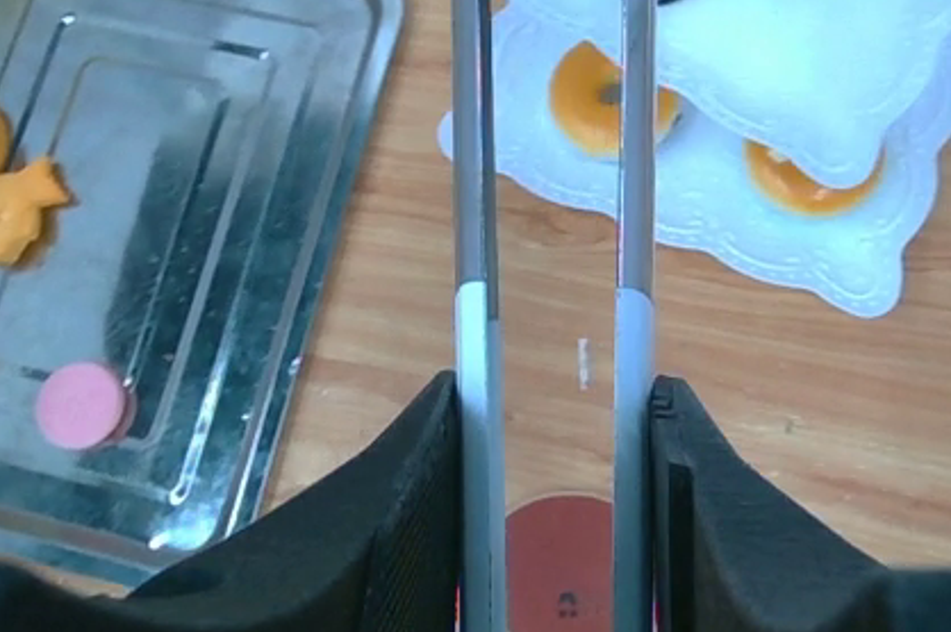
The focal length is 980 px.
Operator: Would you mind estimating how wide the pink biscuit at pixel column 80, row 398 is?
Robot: around 5cm
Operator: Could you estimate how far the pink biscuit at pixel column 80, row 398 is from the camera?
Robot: around 49cm
